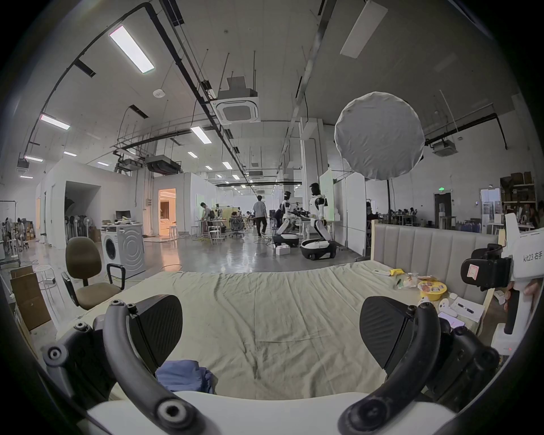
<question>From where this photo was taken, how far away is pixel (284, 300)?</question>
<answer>80.1cm</answer>
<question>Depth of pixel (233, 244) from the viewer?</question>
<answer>505.0cm</answer>
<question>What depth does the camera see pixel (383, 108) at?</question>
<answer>87.5cm</answer>
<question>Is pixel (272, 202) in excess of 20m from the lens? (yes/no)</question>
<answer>no</answer>
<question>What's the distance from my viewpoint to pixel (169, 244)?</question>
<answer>484.1cm</answer>
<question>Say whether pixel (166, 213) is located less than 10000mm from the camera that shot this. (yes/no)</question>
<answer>yes</answer>
